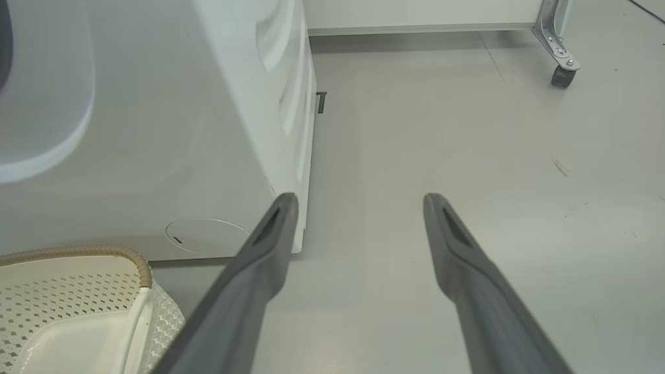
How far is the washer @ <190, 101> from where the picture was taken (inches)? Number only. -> 10
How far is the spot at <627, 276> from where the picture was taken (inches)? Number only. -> 17
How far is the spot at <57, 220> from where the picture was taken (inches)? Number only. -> 15
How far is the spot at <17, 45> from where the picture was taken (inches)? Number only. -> 9
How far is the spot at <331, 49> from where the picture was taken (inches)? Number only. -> 33
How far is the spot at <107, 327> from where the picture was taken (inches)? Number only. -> 17
